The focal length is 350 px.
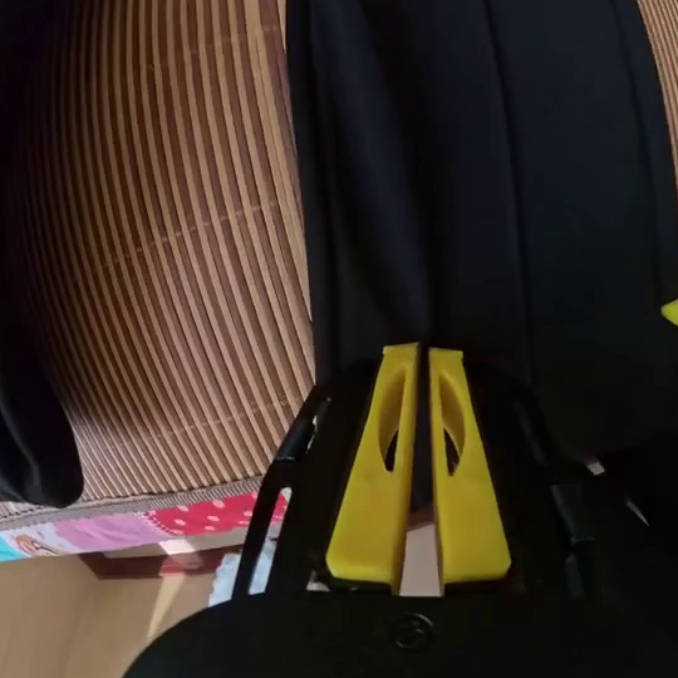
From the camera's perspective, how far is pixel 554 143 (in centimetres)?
16.7

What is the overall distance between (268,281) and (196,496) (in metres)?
0.17

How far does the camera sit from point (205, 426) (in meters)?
0.24

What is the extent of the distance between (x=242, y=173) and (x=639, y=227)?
25.9 cm

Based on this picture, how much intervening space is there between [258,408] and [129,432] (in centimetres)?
10.9

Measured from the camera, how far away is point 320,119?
15.8 cm

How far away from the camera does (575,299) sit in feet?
0.64

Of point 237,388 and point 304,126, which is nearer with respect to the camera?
point 304,126

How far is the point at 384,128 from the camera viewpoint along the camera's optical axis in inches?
5.74

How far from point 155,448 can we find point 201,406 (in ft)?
0.20

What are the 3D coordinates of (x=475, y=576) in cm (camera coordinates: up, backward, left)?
(-4.5, -5.4, -2.4)

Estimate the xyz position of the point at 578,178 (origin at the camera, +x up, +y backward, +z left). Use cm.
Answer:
(10.3, -17.2, -14.1)

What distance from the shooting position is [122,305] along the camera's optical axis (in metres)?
0.22

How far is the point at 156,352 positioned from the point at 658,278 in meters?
0.36

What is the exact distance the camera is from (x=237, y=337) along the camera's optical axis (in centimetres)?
22.0

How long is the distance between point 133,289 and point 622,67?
344 millimetres

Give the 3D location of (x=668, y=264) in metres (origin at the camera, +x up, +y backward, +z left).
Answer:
(0.061, -0.180, -0.236)

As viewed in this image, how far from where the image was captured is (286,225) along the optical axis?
0.656 feet

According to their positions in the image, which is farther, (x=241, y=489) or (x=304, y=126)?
(x=241, y=489)

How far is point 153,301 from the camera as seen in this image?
0.709 ft

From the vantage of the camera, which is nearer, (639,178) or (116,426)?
(639,178)
